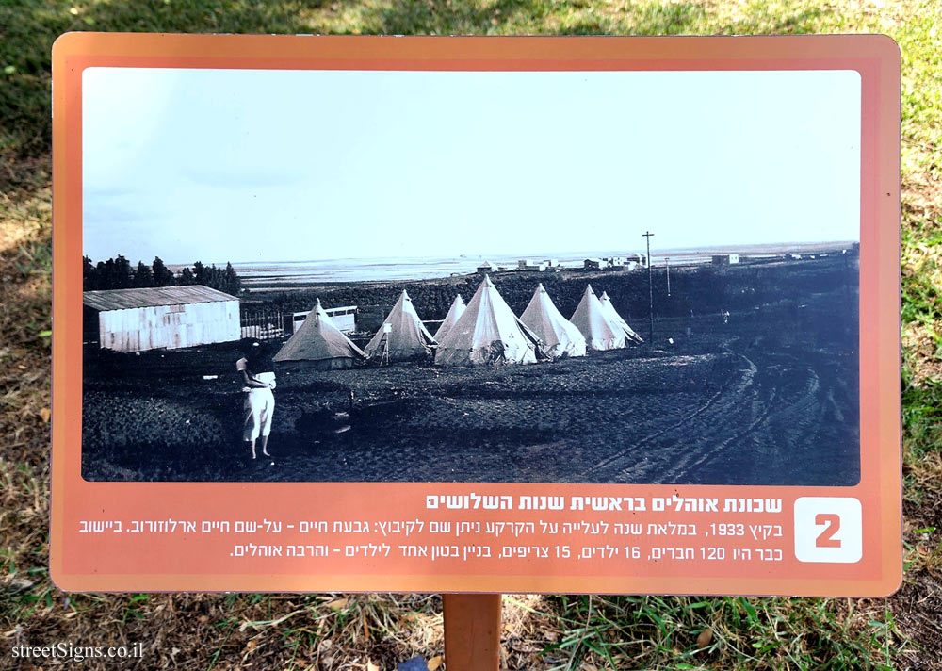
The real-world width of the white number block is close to 5 centimeters.
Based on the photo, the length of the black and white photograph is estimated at 56 centimeters.
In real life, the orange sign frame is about 60 centimeters long.
